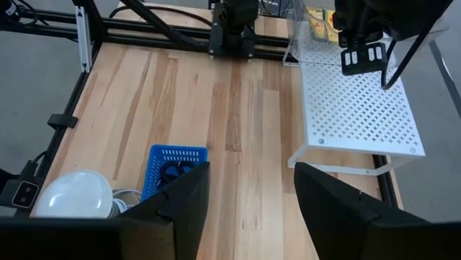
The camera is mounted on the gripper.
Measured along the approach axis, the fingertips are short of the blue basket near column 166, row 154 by 347 millimeters.
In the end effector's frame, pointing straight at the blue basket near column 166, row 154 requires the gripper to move down.
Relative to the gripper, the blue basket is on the left.
